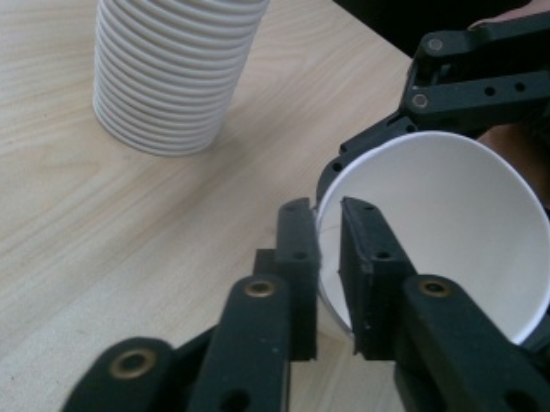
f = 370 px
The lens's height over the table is 15.6 cm.
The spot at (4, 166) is 0.0 cm above the table.
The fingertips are 7.7 cm off the table.
